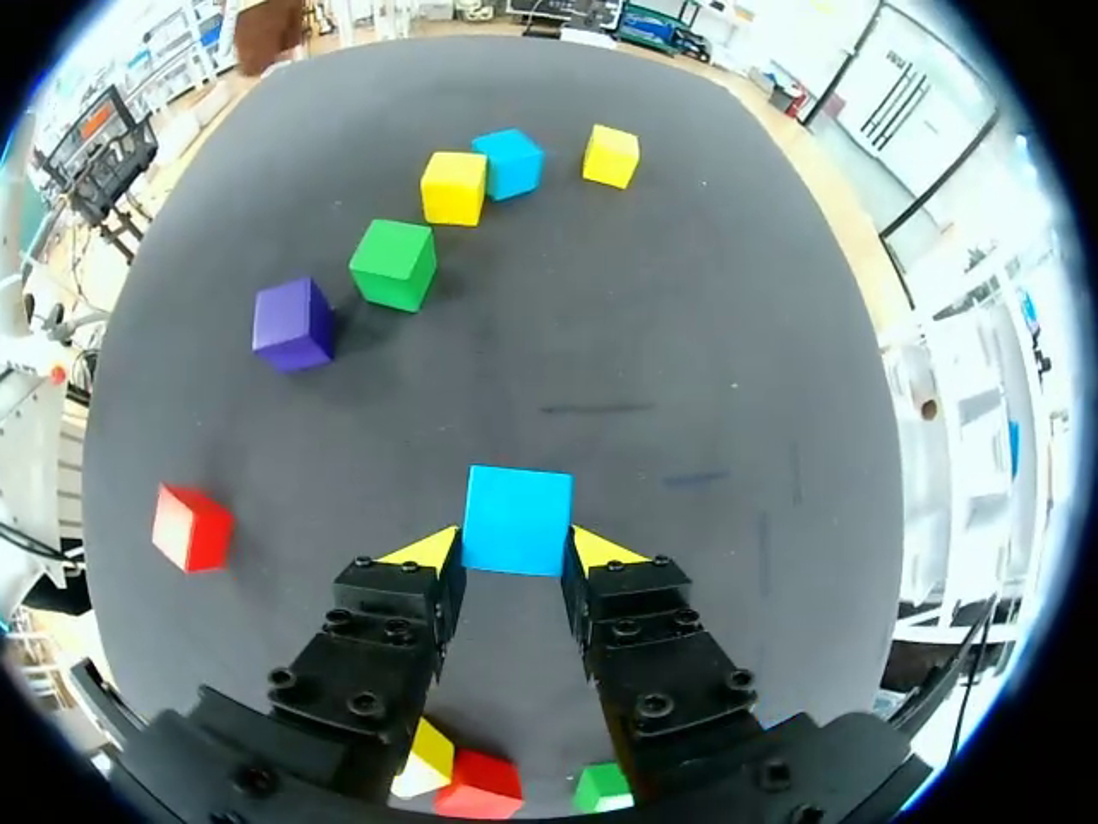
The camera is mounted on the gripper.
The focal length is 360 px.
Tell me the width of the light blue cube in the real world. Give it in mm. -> 32 mm or so.
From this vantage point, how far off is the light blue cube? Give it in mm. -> It's about 100 mm away.
